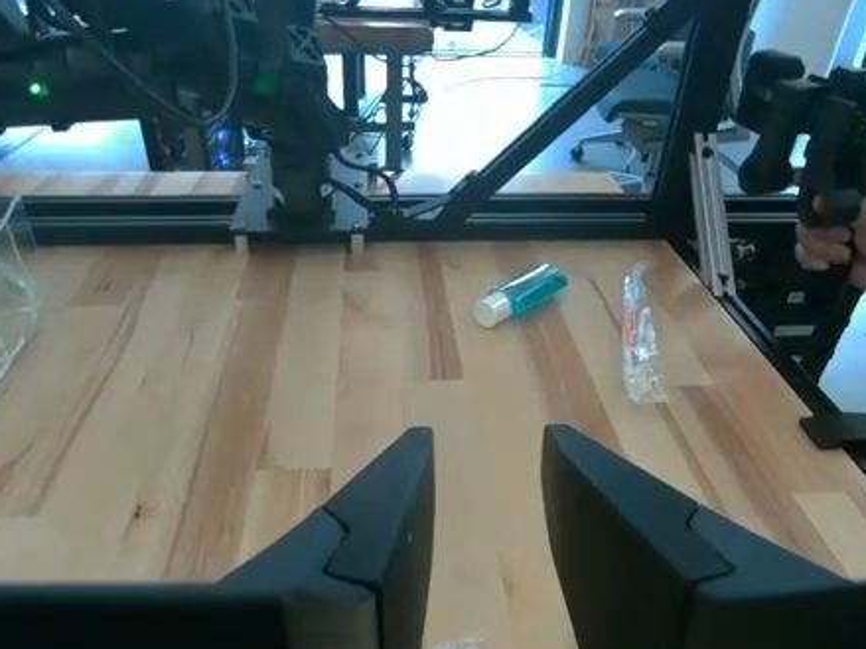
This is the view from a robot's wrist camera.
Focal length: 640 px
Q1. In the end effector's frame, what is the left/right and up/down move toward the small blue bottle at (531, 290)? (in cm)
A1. 6.5 cm right, then 8.3 cm down

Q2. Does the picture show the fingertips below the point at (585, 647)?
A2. no

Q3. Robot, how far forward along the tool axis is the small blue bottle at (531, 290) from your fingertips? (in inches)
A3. 15.7 in

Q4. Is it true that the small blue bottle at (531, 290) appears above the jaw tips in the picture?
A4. yes

